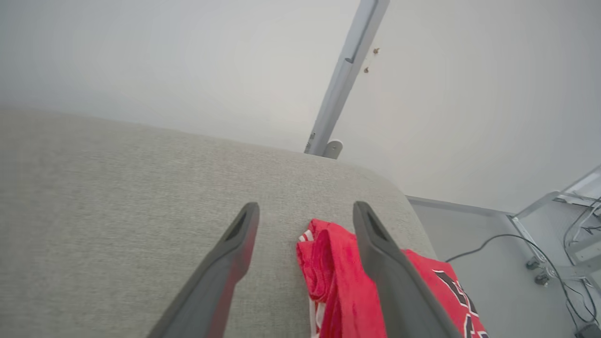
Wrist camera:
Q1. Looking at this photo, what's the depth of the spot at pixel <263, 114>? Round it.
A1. 0.49 m.

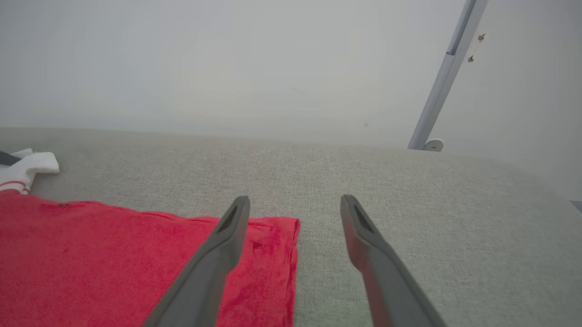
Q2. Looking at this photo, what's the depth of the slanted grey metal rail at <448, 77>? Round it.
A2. 0.43 m.

